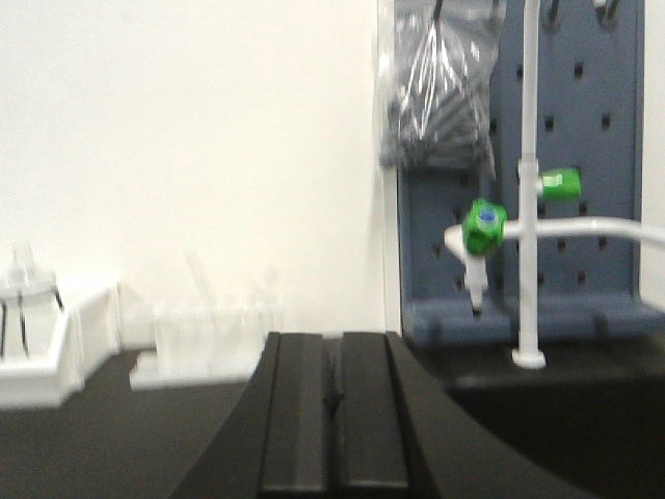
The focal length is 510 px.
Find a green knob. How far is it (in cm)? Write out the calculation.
Pixel: (483, 224)
Opposite edges: (479, 254), (487, 202)
Apparent span = √((487 − 479)² + (254 − 202)²) = 53 px
Actual span ≈ 5.4 cm
Distance = focal length × actual span ÷ apparent span = 510 × 5.4 ÷ 53 = 52.0 cm
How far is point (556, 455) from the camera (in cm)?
69.2
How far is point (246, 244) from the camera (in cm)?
86.4
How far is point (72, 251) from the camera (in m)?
0.851
